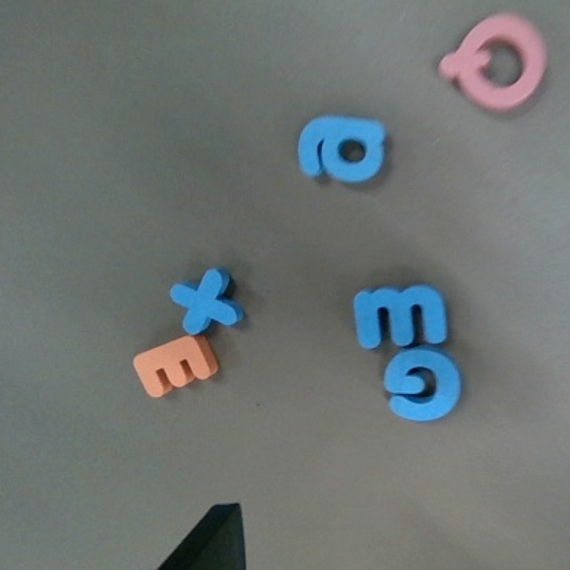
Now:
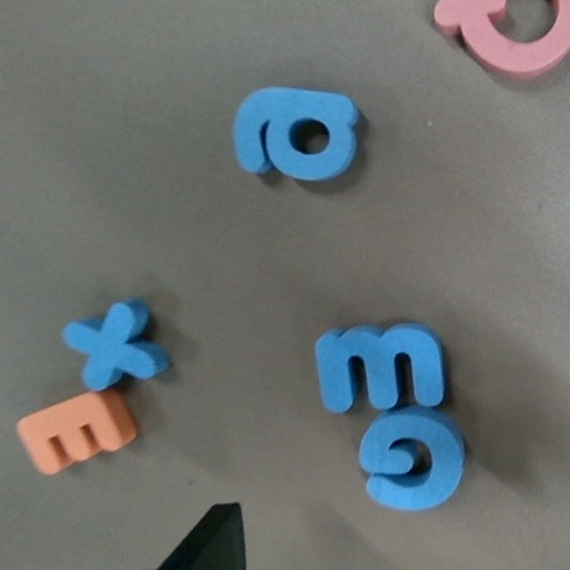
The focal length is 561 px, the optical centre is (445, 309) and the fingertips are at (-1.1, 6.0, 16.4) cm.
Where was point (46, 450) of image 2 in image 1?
[154, 379]
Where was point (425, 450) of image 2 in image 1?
[432, 376]
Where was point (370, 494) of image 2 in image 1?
[391, 409]
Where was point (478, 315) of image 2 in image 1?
[471, 278]
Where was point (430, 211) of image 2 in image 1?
[436, 203]
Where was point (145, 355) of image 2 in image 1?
[228, 308]
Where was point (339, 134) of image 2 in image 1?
[373, 150]
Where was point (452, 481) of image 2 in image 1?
[452, 398]
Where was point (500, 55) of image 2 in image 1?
[485, 94]
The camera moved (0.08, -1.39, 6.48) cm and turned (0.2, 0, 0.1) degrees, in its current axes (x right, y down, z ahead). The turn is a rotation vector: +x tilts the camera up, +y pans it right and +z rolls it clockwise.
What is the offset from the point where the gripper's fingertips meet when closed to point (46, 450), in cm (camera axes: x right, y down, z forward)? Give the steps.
Same point in image 1: (154, 379)
Lens distortion: small
Corrected for the turn = (154, 379) rotated by (-0.2, 0, -0.1) degrees = (154, 381)
Parallax in x = 154 - 46 = 108 px
Pixels from centre = 154 - 445 = -291 px
Depth = (focal length * move right - pixels from centre * move ahead) / parallax = (561 * 0.08 - (-291) * 6.48) / 108 = (44.88 - (-1885.68)) / 108 = 1930.56 / 108 = 17.9 cm
Right of the camera ≈ -12.9 cm
Down from the camera ≈ 4.6 cm
From the fingertips = (right, down, depth) - fingertips = (-12.9, 4.6, 17.9) - (-1.1, 6.0, 16.4) = (-11.8, -1.4, 1.5) cm
Would closing now pinch that exact spot? no
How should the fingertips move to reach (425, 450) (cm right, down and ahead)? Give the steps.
Same point in image 1: (432, 376)
Lens distortion: small
Corrected for the turn = (432, 376) rotated by (-0.2, 0, -0.1) degrees = (432, 378)
Parallax in y = 378 - 450 = -72 px
Pixels from centre = 378 - 309 = 69 px
Depth = (focal length * move down - pixels from centre * move ahead) / parallax = (561 * (-1.39) - 69 * 6.48) / (-72) = (-779.79 - 447.12) / (-72) = -1226.91 / (-72) = 17.0 cm
Right of the camera = (x - centre x) * depth / focal length = (425 - 445) * 17.0 / 561 = -0.6 cm
Down from the camera = (y - centre y) * depth / focal length = (450 - 309) * 17.0 / 561 = 4.3 cm
From the fingertips = (right, down, depth) - fingertips = (-0.6, 4.3, 17.0) - (-1.1, 6.0, 16.4) = (0.5, -1.7, 0.6) cm
Would closing now pinch that exact spot? maybe
